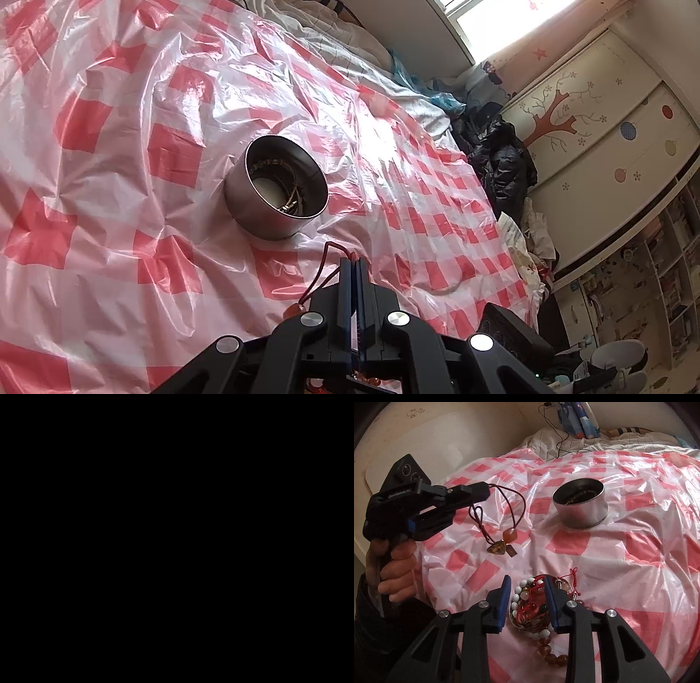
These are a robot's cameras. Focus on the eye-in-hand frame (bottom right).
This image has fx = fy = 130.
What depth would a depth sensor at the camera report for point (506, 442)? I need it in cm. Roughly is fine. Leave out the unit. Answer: 75
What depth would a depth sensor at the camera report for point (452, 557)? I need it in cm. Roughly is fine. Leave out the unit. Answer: 27
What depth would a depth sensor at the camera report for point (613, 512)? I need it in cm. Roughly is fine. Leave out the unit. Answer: 19
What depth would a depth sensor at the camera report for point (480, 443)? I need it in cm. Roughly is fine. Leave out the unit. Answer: 63
